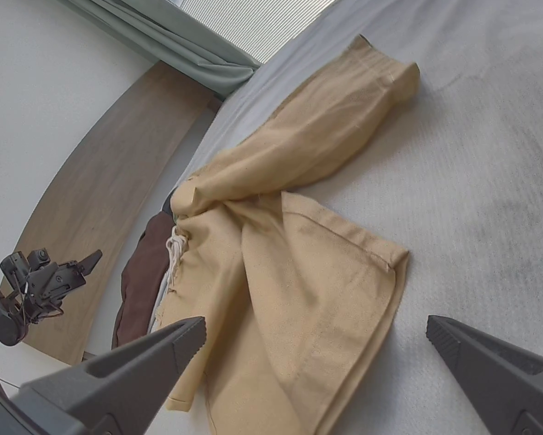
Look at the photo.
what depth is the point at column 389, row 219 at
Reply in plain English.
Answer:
The point at column 389, row 219 has a depth from the camera of 0.125 metres.
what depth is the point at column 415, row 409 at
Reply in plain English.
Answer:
The point at column 415, row 409 has a depth from the camera of 0.072 metres.
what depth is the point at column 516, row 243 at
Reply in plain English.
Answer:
The point at column 516, row 243 has a depth from the camera of 0.065 metres.
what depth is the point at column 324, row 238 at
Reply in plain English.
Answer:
The point at column 324, row 238 has a depth from the camera of 0.151 metres.
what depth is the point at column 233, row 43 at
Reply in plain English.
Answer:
The point at column 233, row 43 has a depth from the camera of 1.107 metres.
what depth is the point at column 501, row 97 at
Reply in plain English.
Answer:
The point at column 501, row 97 has a depth from the camera of 0.086 metres.
